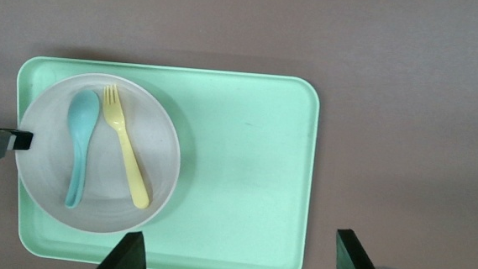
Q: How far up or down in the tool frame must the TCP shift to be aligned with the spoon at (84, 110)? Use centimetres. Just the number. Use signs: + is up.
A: 4.3
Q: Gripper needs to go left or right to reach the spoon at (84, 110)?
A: left
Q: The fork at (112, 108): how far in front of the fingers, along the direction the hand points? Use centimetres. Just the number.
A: 23.2
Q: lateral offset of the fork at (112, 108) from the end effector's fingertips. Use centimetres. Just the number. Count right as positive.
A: -16.7
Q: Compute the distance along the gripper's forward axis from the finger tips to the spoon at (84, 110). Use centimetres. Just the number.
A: 22.8
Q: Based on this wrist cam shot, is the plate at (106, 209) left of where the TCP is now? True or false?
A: true
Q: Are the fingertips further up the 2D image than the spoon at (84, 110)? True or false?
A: false
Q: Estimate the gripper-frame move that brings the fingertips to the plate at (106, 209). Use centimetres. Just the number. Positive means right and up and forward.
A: -18.8, -8.7, 24.5
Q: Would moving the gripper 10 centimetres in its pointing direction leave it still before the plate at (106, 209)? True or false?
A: true
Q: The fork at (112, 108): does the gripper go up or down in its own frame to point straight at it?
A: up
